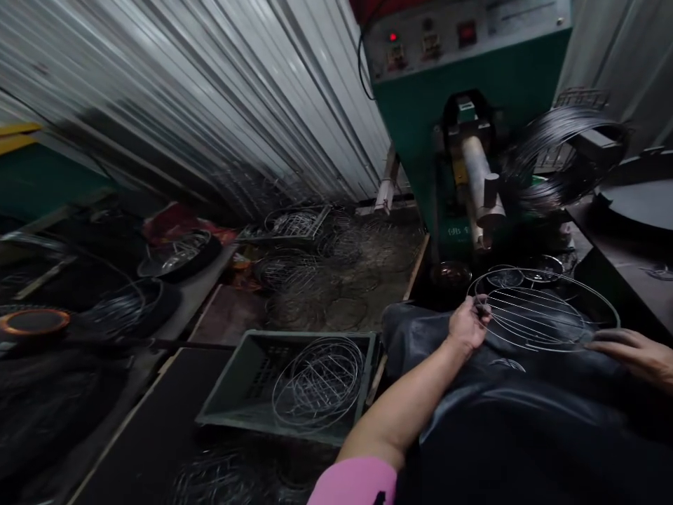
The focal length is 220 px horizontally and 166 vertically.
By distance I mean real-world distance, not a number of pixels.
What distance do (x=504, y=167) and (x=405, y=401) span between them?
61.2 cm

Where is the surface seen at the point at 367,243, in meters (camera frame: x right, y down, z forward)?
(0.205, -0.078, 1.426)

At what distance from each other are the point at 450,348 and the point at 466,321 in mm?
64

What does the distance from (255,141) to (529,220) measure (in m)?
1.46

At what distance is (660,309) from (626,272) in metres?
0.12

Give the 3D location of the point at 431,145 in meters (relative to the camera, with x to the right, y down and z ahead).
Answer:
(0.215, -0.329, 0.479)

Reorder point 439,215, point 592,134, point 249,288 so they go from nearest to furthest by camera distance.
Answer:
point 592,134
point 439,215
point 249,288

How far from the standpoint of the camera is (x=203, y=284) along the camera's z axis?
143.4 cm

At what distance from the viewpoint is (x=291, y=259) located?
1490 mm

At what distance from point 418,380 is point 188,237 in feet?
5.66

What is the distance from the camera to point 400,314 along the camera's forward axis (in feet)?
1.80

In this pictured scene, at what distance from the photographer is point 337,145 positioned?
1.25 meters

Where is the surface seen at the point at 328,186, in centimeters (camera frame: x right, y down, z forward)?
(-3.1, -55.8, 152.7)

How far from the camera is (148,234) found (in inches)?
64.75

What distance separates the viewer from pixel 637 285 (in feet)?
1.05

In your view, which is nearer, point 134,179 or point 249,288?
point 249,288

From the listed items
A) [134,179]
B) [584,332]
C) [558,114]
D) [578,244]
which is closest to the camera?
[584,332]

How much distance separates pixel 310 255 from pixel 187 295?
629 mm

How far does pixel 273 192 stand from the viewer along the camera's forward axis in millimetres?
1529

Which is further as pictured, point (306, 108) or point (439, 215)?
point (306, 108)

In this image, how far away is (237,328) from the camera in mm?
1376

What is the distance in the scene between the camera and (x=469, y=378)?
0.35 metres

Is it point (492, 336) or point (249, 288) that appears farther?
point (249, 288)
